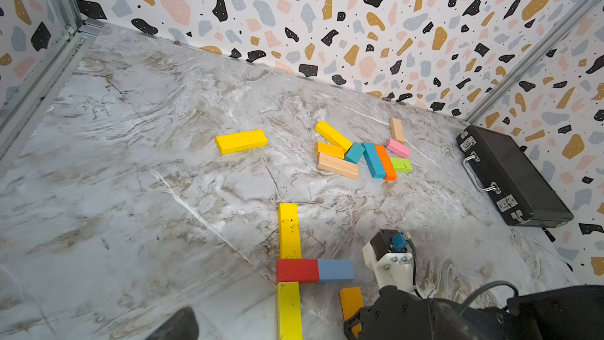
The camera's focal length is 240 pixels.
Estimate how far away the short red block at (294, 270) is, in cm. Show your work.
Actual span: about 6.2 cm
Edge pixels: (276, 270), (318, 270)
Span in the image = 318 - 276 = 42 px
Distance = focal length * actual span / span in the image = 240 * 6.2 / 42 = 35.4 cm
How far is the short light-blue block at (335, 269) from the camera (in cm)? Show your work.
Actual span: about 5.7 cm
Edge pixels: (318, 271), (353, 269)
Span in the image = sqrt((353 - 318)^2 + (271 - 269)^2) = 35 px
Distance = focal length * actual span / span in the image = 240 * 5.7 / 35 = 39.1 cm
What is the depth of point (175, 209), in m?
0.342
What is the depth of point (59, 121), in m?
0.353
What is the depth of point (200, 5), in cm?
52.8
